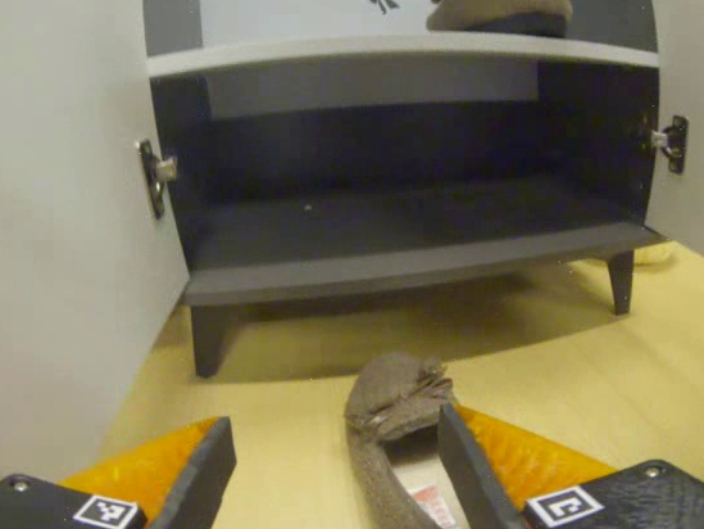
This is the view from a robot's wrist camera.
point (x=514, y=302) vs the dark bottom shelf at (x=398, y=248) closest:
the dark bottom shelf at (x=398, y=248)
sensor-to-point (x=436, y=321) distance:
18.9 inches
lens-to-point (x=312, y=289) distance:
13.0 inches
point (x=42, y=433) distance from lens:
4.8 inches
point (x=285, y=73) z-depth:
19.1 inches
